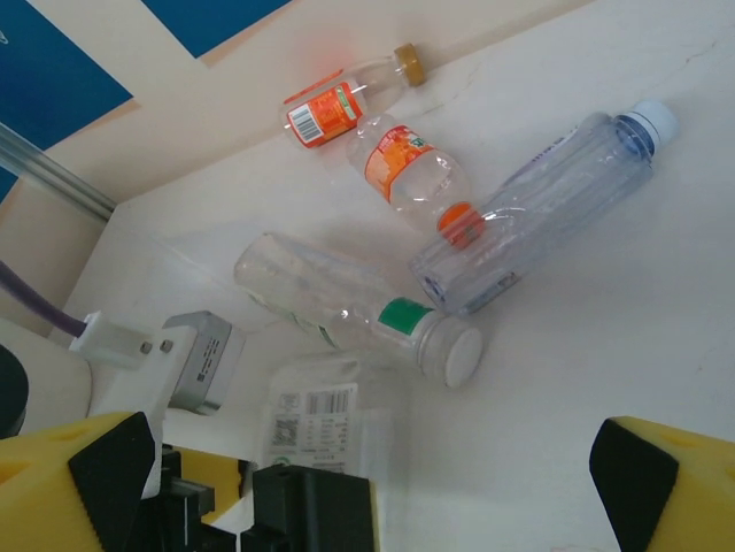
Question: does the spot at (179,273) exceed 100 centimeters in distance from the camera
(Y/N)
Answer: N.

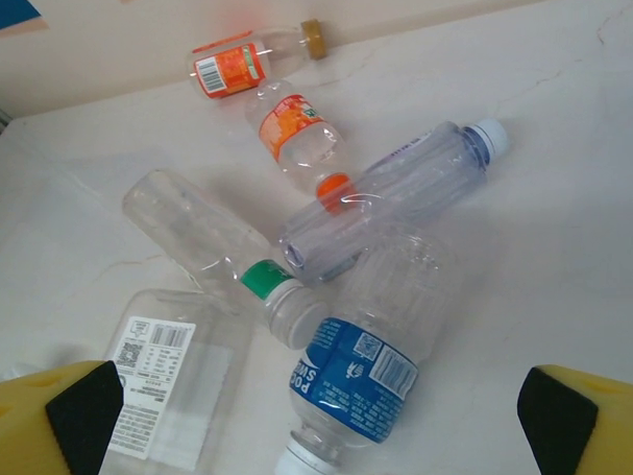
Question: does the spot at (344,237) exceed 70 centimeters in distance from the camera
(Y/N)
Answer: N.

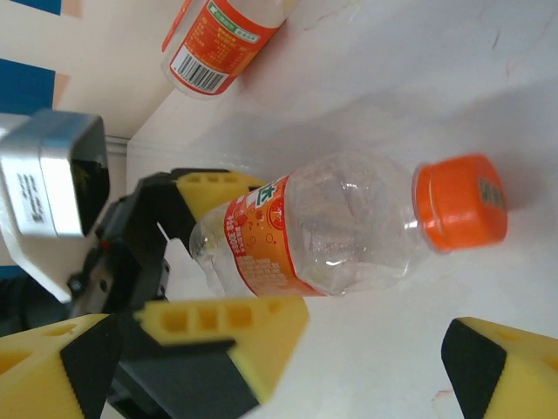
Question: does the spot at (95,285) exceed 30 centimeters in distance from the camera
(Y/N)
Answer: N.

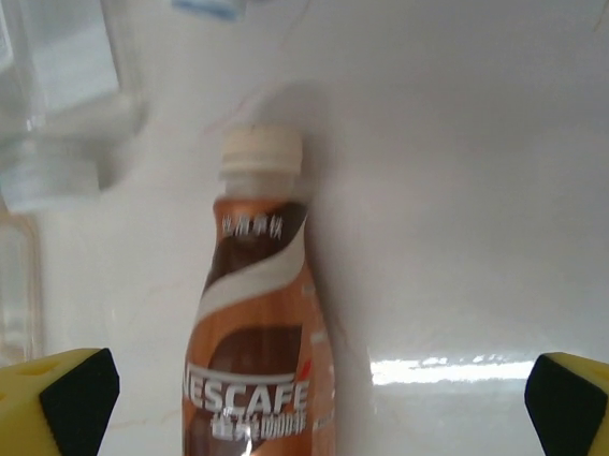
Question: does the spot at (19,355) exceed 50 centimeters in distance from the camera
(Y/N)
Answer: N.

